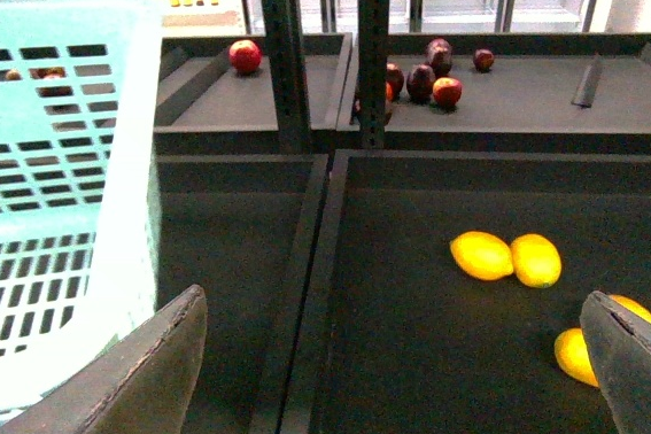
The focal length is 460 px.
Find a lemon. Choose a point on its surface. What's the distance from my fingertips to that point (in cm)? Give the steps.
Where the fingertips would meet: pixel (392, 305), depth ≈ 10.0 cm
Lemon: pixel (539, 260), depth ≈ 64.2 cm
Forward = object depth - fingertip depth = 64.2 - 10.0 = 54.2 cm
Right of the fingertips ≈ 24.9 cm
Down from the fingertips ≈ 5.8 cm
Distance = √(forward² + right² + down²) = √(54.2² + 24.9² + 5.8²) = 59.9 cm
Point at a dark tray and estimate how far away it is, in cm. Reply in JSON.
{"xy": [448, 405], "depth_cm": 51.0}
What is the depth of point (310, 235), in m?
0.687
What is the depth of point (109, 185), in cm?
22.4
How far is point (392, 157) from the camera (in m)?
0.846
